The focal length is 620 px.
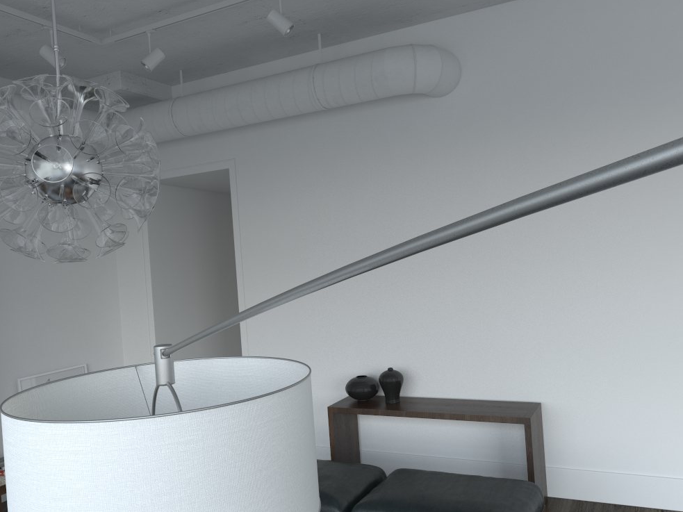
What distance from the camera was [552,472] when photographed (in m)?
3.97

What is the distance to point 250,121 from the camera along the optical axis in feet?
15.0

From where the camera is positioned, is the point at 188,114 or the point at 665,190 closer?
the point at 665,190

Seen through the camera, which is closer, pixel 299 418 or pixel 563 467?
pixel 299 418

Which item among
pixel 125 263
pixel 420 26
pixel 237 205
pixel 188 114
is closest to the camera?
pixel 420 26

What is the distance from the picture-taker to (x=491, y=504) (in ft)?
9.17

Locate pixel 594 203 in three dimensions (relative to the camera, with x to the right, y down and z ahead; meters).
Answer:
(1.57, -0.33, 3.82)

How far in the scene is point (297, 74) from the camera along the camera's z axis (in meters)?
4.28

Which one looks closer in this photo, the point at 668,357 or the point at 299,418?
the point at 299,418

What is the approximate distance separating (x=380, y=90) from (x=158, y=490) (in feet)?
12.0

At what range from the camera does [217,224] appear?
641 centimetres

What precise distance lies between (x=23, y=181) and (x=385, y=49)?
9.54ft

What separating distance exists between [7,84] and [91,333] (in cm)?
215

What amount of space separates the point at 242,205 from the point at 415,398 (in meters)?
2.06

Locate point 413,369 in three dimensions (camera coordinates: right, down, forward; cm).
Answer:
(52, 81, 440)

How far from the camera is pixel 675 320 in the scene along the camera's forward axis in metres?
3.64

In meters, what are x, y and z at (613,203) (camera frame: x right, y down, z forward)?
(1.66, -0.32, 3.78)

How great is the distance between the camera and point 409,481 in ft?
10.3

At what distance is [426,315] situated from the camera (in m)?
4.34

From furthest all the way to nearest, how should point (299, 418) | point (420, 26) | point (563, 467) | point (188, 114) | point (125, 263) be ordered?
1. point (125, 263)
2. point (188, 114)
3. point (420, 26)
4. point (563, 467)
5. point (299, 418)

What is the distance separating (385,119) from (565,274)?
1.65 meters

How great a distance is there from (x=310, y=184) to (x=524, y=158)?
1.61 m

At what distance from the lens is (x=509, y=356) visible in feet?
13.4
